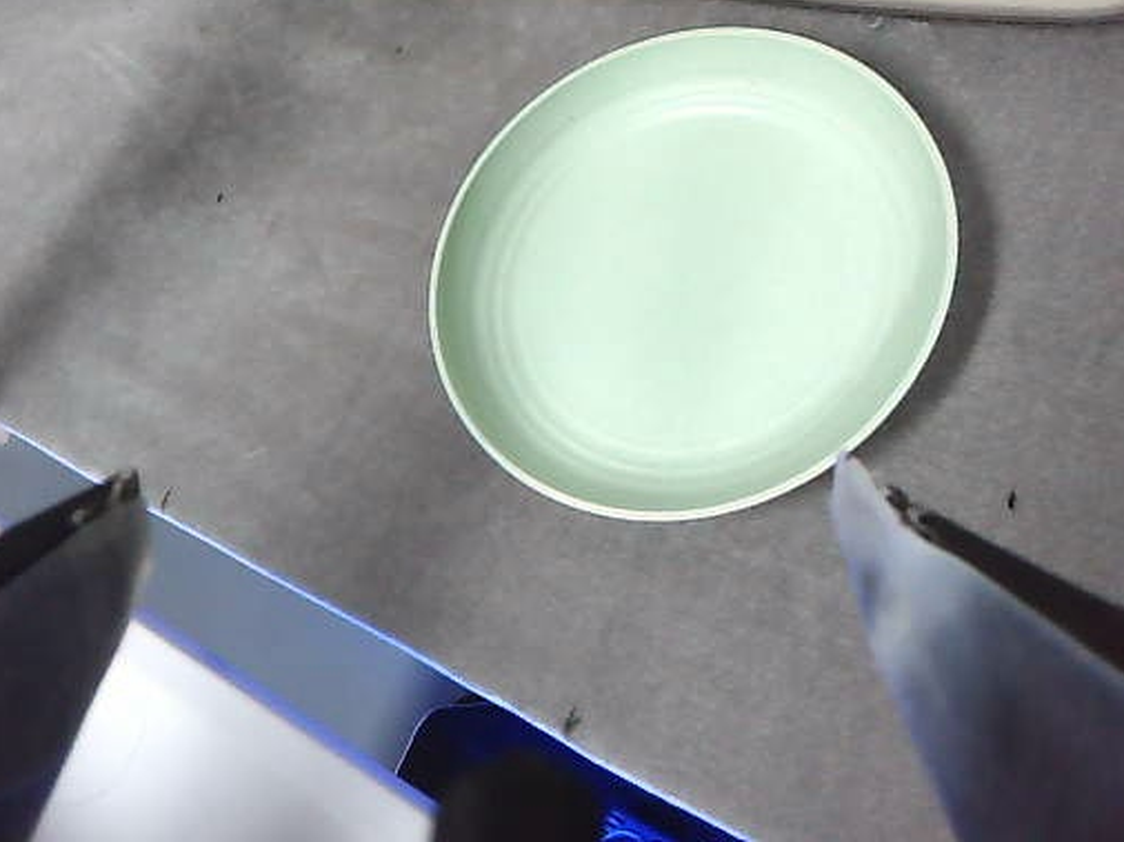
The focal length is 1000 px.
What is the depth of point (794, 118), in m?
0.39
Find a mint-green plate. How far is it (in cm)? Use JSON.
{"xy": [698, 252], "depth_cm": 38.7}
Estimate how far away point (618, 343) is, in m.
0.39
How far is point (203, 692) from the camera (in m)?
0.41
